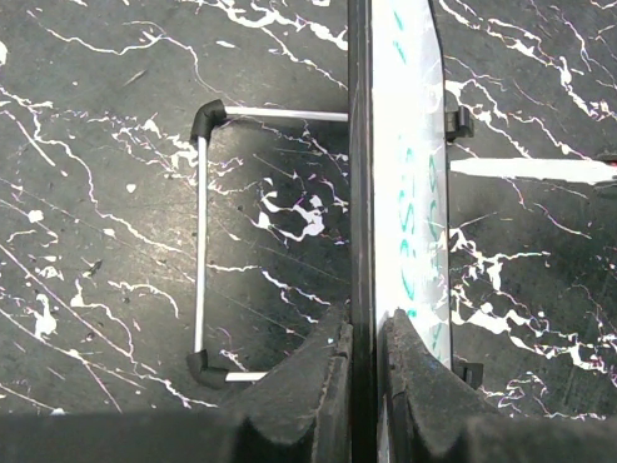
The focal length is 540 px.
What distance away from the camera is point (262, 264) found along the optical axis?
31.9 centimetres

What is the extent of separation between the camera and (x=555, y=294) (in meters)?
0.360

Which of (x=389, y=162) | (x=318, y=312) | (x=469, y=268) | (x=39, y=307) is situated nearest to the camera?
(x=389, y=162)

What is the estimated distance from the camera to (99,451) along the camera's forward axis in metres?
0.033

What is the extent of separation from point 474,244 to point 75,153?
0.244 m

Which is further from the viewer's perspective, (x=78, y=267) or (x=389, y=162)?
(x=78, y=267)

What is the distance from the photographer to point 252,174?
32.5 centimetres

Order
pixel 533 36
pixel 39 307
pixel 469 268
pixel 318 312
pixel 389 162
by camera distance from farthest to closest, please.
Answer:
pixel 533 36 > pixel 469 268 > pixel 318 312 > pixel 39 307 > pixel 389 162

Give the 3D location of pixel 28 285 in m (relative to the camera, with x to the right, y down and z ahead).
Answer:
(-0.141, 0.028, 0.293)

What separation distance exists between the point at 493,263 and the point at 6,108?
297 millimetres

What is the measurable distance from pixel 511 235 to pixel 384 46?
24.6cm

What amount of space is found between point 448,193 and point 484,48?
0.117 m

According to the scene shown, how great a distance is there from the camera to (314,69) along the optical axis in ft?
1.125

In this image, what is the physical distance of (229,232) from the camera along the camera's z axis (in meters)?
0.318

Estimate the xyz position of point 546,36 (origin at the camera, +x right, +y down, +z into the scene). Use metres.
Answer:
(0.177, -0.145, 0.387)

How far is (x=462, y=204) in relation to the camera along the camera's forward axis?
13.88 inches

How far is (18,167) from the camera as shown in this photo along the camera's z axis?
0.300 metres

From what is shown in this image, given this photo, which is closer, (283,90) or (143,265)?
(143,265)

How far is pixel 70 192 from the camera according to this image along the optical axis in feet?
0.995

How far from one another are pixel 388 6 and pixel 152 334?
216 mm

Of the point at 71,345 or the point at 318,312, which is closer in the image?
the point at 71,345

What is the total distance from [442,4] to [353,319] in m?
0.315

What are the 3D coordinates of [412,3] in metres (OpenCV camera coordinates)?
(0.039, -0.084, 0.199)
